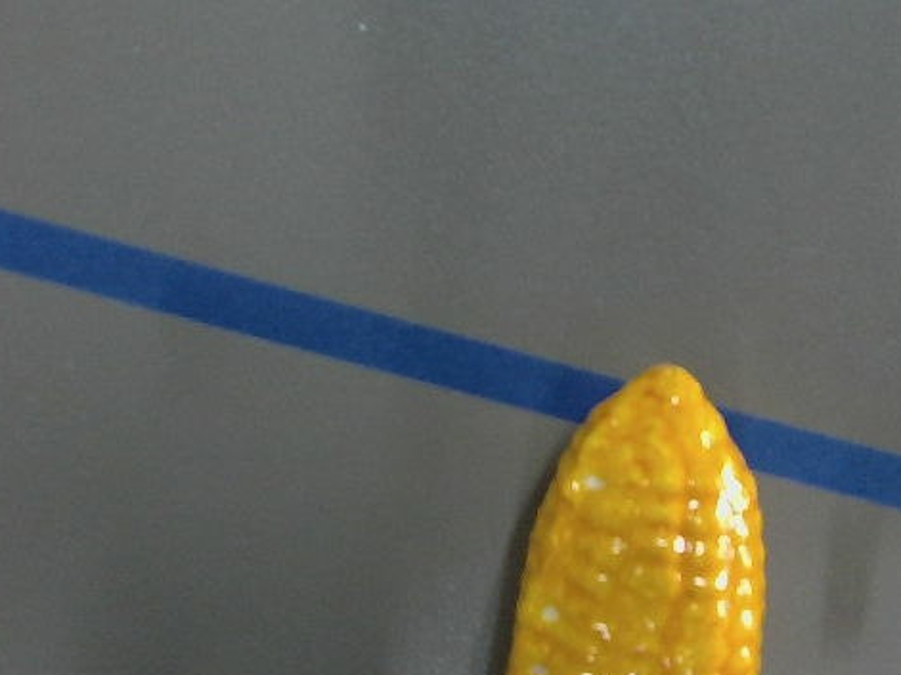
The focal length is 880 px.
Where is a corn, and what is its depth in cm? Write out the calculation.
Position in the image: (637, 633)
Opposite edges: (530, 549), (763, 583)
Size in pixels = sqrt((763 - 530)^2 + (583 - 549)^2) = 235 px
Actual size ≈ 3.6 cm
Distance from the camera = focal length * actual size / size in pixels = 880 * 3.6 / 235 = 13.5 cm
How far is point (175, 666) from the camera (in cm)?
16.0
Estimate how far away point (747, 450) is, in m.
0.162
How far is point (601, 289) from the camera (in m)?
0.156
